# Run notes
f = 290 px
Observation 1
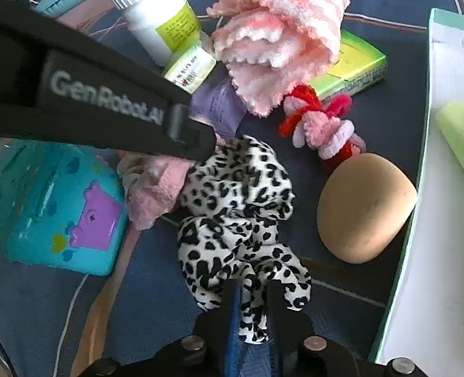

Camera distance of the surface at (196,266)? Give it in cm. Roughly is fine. 12 centimetres.
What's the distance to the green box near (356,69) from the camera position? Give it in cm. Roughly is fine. 15 centimetres.
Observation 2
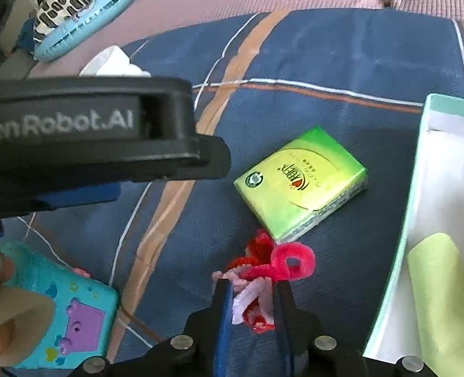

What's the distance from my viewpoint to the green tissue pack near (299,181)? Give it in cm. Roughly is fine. 15 centimetres.
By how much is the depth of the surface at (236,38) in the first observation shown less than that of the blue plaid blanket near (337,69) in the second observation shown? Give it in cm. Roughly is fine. 4 centimetres.
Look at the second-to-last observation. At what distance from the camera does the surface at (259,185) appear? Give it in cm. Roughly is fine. 13 centimetres.
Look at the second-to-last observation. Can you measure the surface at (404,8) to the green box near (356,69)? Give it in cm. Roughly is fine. 13 centimetres.
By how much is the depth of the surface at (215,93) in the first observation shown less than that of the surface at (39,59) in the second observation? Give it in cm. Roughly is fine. 61 centimetres.
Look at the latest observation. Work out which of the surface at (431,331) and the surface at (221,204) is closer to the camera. The surface at (431,331).
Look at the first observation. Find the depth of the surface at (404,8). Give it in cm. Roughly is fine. 19 centimetres.
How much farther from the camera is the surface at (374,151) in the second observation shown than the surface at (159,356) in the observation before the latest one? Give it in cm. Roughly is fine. 9 centimetres.
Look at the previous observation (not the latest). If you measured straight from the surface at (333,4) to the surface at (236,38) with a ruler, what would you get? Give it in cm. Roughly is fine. 7 centimetres.
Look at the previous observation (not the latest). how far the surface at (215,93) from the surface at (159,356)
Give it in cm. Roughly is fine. 16 centimetres.
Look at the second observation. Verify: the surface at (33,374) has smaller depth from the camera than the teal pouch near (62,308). No.
